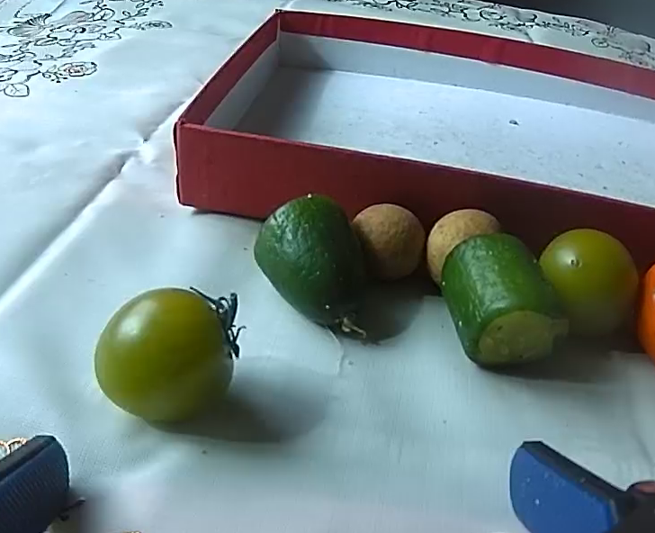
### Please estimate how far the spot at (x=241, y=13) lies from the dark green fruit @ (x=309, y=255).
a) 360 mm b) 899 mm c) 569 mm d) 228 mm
a

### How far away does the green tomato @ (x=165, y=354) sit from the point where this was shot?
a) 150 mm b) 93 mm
a

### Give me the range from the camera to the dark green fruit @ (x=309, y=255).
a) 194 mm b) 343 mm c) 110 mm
a

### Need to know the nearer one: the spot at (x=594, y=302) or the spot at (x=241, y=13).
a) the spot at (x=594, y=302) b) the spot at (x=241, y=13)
a

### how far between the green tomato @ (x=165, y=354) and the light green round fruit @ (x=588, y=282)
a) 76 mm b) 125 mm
b

